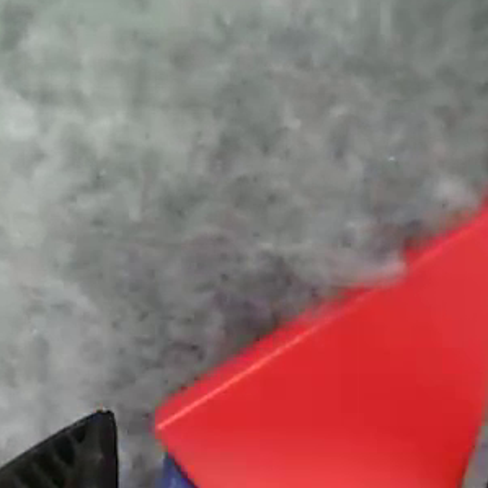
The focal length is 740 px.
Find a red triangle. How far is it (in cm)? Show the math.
Position in the image: (327, 443)
Opposite edges: (234, 359), (475, 440)
Size in the image = sqrt((475 - 234)^2 + (440 - 359)^2) = 254 px
Real size ≈ 4.2 cm
Depth = focal length * real size / size in the image = 740 * 4.2 / 254 = 12.2 cm
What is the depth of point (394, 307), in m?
0.118
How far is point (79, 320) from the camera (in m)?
0.130
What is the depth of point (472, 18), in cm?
11.1
